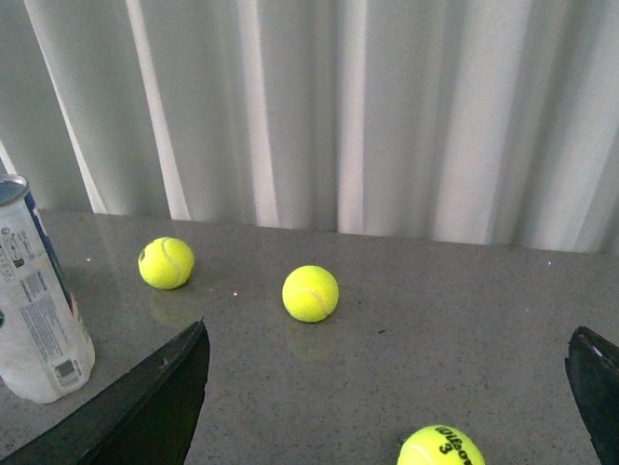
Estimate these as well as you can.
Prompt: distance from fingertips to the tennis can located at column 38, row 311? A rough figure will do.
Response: approx. 38 centimeters

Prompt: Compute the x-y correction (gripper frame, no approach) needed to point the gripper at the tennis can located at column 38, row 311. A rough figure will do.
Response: 27 centimeters left and 17 centimeters down

